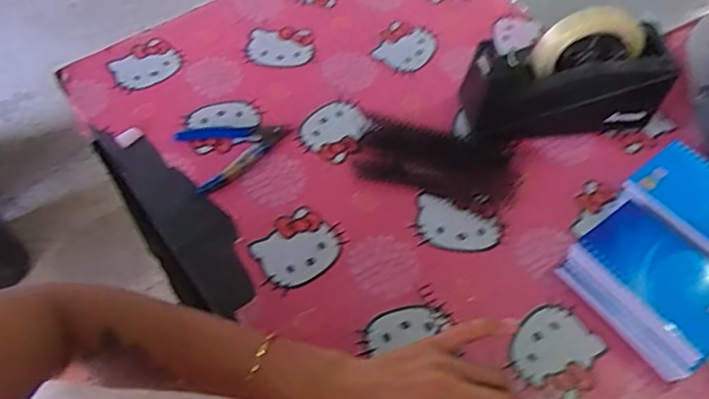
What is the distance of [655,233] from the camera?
1.763 ft

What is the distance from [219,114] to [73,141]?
1.41 meters

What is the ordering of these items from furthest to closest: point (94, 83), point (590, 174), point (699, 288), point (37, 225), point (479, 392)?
1. point (37, 225)
2. point (94, 83)
3. point (590, 174)
4. point (699, 288)
5. point (479, 392)

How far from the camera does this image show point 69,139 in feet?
6.16

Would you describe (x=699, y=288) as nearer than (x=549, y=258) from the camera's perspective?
Yes

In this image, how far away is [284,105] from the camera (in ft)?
2.23

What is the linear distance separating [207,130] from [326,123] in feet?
0.44

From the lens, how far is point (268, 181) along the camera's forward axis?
2.034ft

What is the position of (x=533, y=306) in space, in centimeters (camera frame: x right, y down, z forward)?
(16.6, 9.9, 54.4)

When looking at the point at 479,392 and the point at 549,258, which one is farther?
the point at 549,258

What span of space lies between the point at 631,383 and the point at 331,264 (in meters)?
0.28

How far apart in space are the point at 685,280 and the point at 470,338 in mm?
237

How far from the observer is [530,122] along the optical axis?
63.0 centimetres

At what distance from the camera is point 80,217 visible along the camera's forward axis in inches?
64.88

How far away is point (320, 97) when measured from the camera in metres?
0.69

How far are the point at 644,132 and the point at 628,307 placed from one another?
9.77 inches

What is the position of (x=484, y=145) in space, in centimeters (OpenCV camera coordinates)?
(14.1, -5.9, 63.8)

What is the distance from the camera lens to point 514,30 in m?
0.76

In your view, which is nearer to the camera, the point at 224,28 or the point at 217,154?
the point at 217,154

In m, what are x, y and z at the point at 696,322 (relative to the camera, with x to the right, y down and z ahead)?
(0.287, 0.103, 0.489)

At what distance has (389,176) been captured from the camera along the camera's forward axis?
24.68 inches

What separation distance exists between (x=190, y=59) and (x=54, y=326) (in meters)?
0.41

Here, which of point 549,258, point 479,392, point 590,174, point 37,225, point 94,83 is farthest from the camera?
point 37,225
